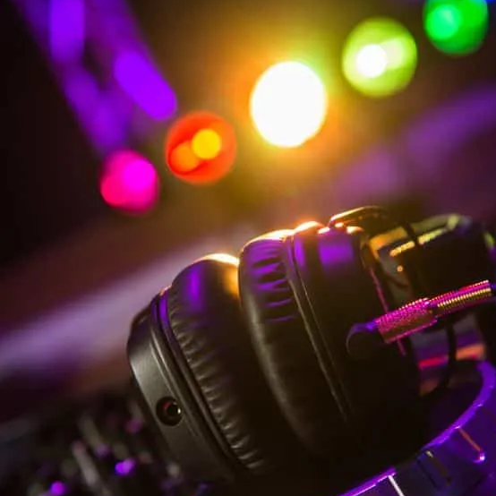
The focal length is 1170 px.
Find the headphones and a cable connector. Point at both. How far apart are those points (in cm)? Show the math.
Headphones: at (273, 357), depth ≈ 42.1 cm
Cable connector: at (414, 319), depth ≈ 41.5 cm
Difference across the image ≈ 5.2 cm
Depth difference = 42.1 - 41.5 = 0.6 cm
Distance = sqrt(difference across the image^2 + depth difference^2) = sqrt(5.2^2 + 0.6^2) = 5.2 cm
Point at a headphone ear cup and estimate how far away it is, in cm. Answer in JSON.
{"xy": [316, 332], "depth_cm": 41.9}
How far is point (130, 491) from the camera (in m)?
0.537
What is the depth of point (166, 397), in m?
0.448
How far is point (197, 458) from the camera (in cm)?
44.9
